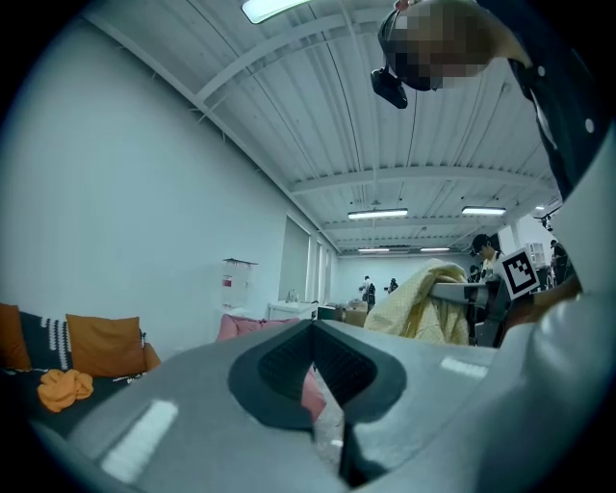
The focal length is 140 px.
What's the z-distance of the armchair near (251, 324) from the camera?
0.99 meters

Estimate, in the real 3D scene, the distance from the armchair near (251, 324) to the spot at pixel (360, 122).
2.24 meters

Distance of the spot at pixel (266, 243) relative to the spot at pixel (293, 175)?
1.21 meters

What's the distance to the spot at pixel (400, 295) from the camera position?
0.22 meters

